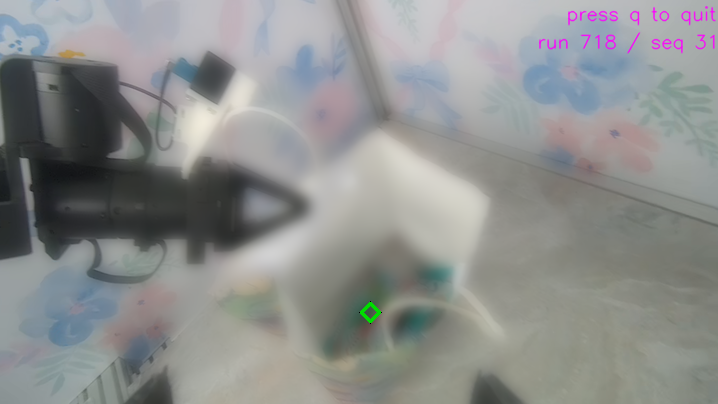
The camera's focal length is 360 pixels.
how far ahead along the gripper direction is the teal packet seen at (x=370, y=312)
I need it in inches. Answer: ~10.8 inches
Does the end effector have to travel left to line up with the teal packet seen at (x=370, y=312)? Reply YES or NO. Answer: NO
